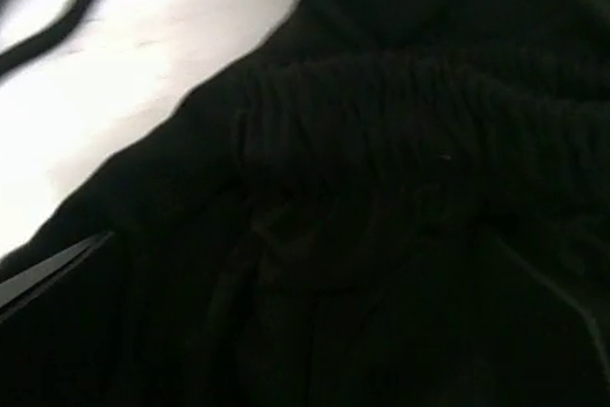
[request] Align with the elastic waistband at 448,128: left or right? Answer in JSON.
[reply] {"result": "right"}
